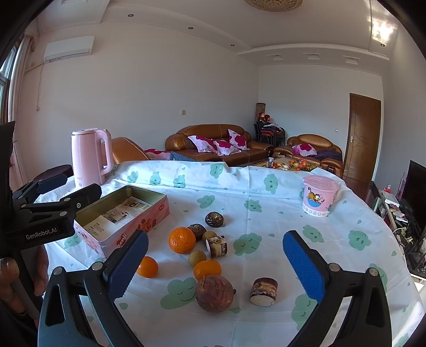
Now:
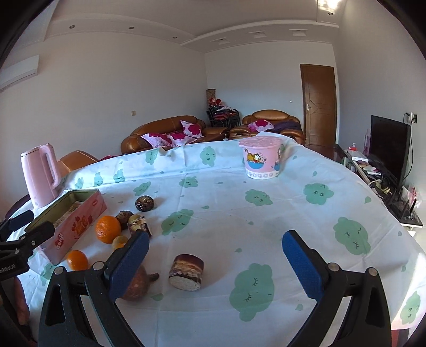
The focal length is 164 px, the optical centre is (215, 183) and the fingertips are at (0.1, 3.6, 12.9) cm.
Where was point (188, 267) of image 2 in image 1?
[270, 288]
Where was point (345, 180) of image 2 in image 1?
[381, 233]
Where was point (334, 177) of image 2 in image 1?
[373, 228]
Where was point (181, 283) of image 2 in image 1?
[260, 300]
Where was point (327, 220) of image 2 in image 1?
[362, 264]
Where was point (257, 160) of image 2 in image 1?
[317, 199]
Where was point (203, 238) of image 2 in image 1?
[272, 263]
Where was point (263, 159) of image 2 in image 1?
[321, 200]
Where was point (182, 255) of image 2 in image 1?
[265, 278]
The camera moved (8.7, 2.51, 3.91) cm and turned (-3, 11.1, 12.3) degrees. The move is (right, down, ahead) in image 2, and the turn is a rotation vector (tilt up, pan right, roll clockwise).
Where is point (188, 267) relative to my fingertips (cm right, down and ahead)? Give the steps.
Match in image 1: (270, 288)
Lens distortion: too large to triangulate
Depth ≈ 14.4 cm
Right of the camera ≈ -2.6 cm
Down from the camera ≈ 8.1 cm
From the fingertips = (right, down, depth) - fingertips = (-2.6, 8.1, 14.4) - (0.1, 3.6, 12.9) = (-2.7, 4.5, 1.5) cm
Is that point where the fingertips would close? no
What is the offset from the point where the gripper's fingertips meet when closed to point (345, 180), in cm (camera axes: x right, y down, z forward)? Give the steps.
Match in image 1: (381, 233)
Lens distortion: too large to triangulate
Depth ≈ 21.2 cm
Right of the camera ≈ 22.0 cm
Down from the camera ≈ -0.7 cm
From the fingertips = (right, down, depth) - fingertips = (22.0, -0.7, 21.2) - (0.1, 3.6, 12.9) = (21.9, -4.3, 8.3) cm
Is that point where the fingertips would close? no
